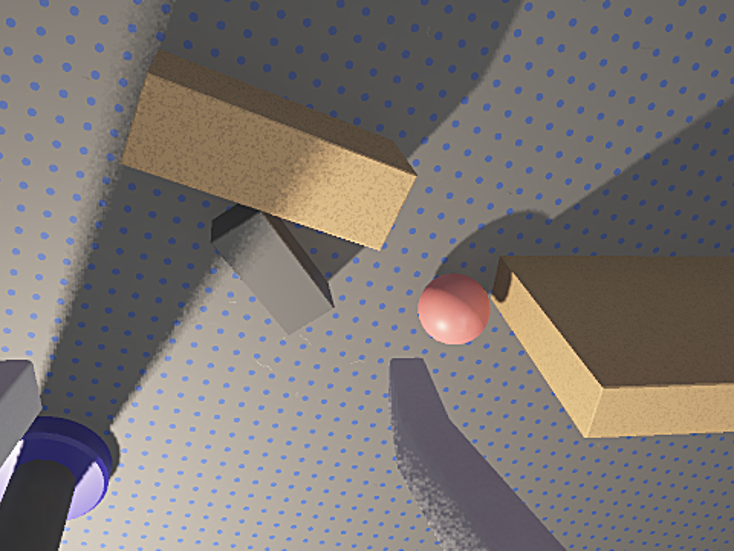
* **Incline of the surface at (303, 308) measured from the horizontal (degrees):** 0
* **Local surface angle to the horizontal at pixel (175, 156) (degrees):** 0
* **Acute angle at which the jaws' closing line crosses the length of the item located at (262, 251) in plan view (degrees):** 58
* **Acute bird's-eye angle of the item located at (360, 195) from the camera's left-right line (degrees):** 25
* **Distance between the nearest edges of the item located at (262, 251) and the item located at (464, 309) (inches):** 2.4
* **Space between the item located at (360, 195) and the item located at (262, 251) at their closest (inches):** 0.4
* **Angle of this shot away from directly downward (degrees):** 31
